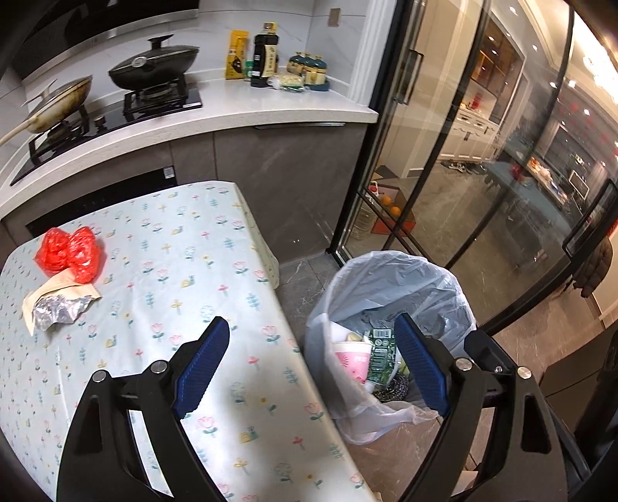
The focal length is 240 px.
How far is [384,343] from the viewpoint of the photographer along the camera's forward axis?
40.3 cm

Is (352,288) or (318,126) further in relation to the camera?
(318,126)

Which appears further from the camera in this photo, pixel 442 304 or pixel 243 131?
pixel 243 131

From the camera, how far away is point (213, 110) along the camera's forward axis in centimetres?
50.9

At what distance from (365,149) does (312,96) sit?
0.28 meters

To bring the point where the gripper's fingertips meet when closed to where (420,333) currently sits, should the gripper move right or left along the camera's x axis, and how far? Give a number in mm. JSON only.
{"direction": "right", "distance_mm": 48}

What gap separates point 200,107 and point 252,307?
57.7cm

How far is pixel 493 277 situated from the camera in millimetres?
537

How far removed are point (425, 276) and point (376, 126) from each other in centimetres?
61.6

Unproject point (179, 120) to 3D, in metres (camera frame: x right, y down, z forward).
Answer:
(-0.325, -0.324, 0.460)

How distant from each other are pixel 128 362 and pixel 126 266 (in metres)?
0.14

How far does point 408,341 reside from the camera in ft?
0.31

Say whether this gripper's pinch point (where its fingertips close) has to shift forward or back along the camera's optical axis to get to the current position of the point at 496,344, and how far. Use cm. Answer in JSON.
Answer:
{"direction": "back", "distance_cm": 2.0}

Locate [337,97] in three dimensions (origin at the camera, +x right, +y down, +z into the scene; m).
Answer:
(0.100, -0.557, 0.735)

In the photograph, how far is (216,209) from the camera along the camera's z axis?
36.5 centimetres

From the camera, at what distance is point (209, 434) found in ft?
0.55

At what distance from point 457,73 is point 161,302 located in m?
0.83

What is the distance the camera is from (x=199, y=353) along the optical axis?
0.265 ft

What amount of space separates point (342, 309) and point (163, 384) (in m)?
0.42

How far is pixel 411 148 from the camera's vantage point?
27.29 inches

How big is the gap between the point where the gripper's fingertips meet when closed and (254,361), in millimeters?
140

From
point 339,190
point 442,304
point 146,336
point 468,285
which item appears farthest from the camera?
point 339,190

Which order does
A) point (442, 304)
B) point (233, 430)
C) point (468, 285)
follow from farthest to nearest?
point (468, 285) > point (442, 304) > point (233, 430)

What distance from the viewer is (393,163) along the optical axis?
0.80 m

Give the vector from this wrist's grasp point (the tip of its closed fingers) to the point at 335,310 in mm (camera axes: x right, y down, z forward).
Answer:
(48, 79, 313)

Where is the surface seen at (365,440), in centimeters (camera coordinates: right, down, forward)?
(8.1, 27.5, 25.7)

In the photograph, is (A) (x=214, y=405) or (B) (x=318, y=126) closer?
(A) (x=214, y=405)
